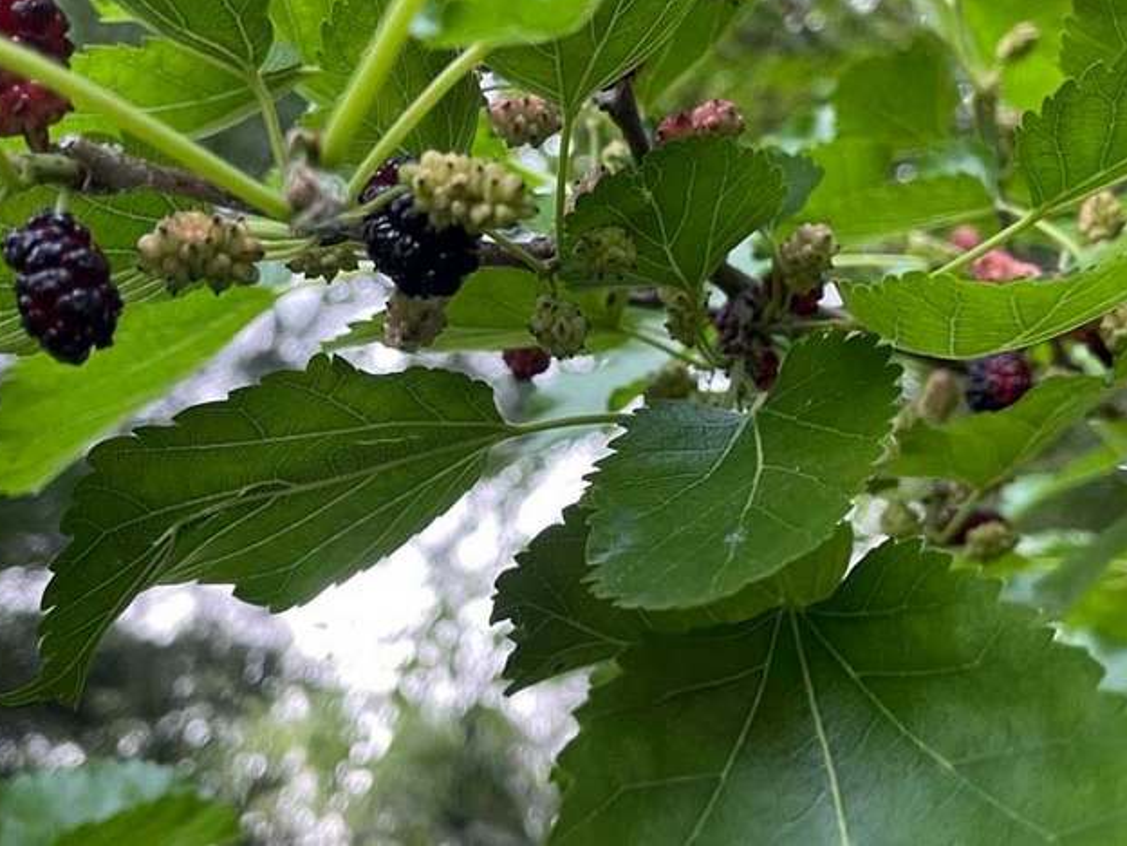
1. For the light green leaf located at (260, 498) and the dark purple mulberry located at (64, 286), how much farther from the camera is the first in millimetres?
64 mm.
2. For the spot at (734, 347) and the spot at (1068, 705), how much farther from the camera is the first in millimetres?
65 mm.
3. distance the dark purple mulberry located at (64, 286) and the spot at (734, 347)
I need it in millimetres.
140 mm.
